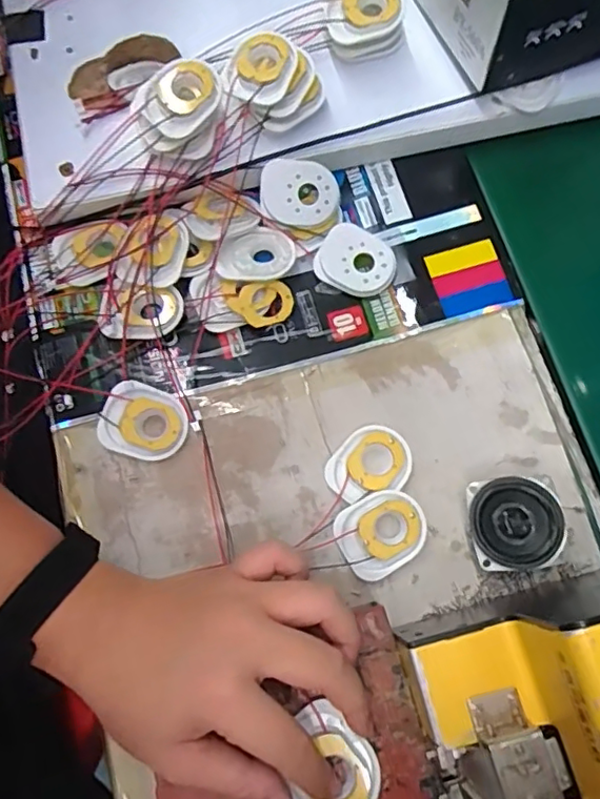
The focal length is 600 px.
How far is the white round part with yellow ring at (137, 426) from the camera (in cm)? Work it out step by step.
Edges: (102, 408), (187, 437)
Real size: about 6.2 cm
Size in pixels = sqrt((187 - 102)^2 + (437 - 408)^2) = 90 px
Distance = focal length * real size / size in pixels = 600 * 6.2 / 90 = 41.3 cm
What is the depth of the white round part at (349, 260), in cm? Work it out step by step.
Edges: (320, 244), (393, 280)
Real size: about 6.1 cm
Size in pixels = sqrt((393 - 320)^2 + (280 - 244)^2) = 81 px
Distance = focal length * real size / size in pixels = 600 * 6.1 / 81 = 45.2 cm
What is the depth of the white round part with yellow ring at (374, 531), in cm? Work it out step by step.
Edges: (342, 556), (423, 511)
Real size: about 6.0 cm
Size in pixels = sqrt((423 - 342)^2 + (556 - 511)^2) = 93 px
Distance = focal length * real size / size in pixels = 600 * 6.0 / 93 = 38.7 cm
